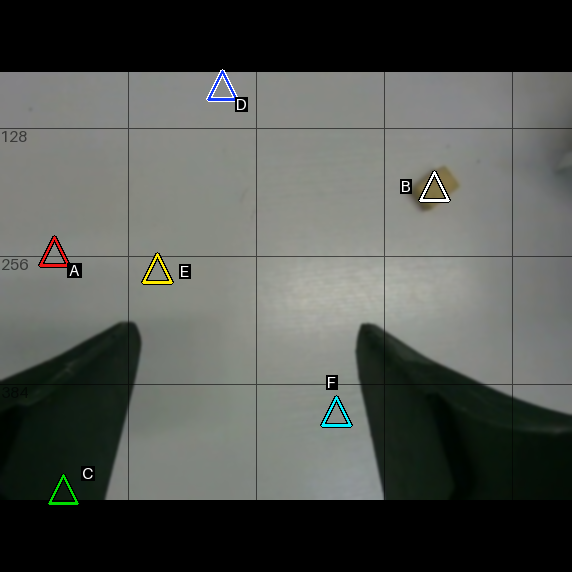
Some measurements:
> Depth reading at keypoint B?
36.9 centimeters
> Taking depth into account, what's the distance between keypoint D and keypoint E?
15.5 centimeters
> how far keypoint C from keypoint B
34.6 centimeters
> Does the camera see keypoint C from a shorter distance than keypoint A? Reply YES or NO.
YES
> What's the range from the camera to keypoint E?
33.8 centimeters
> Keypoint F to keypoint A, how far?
24.9 centimeters
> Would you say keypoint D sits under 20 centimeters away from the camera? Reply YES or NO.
NO
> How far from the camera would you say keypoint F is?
35.9 centimeters
